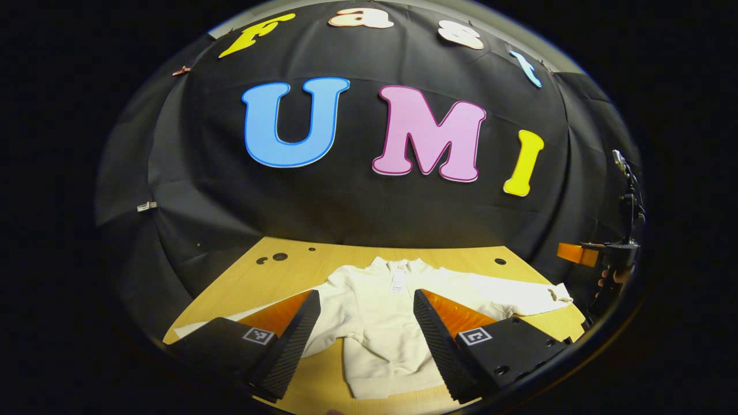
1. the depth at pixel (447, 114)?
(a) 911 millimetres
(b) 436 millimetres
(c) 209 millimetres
(b)
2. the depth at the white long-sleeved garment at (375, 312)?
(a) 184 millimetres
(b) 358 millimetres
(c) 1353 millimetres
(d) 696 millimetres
(b)
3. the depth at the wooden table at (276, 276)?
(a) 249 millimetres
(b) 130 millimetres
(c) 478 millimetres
(c)
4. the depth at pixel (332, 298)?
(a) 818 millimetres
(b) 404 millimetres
(b)
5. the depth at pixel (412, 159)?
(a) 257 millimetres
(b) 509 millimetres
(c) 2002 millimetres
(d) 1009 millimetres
(b)
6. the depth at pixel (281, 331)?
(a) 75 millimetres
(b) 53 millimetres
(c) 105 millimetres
(a)
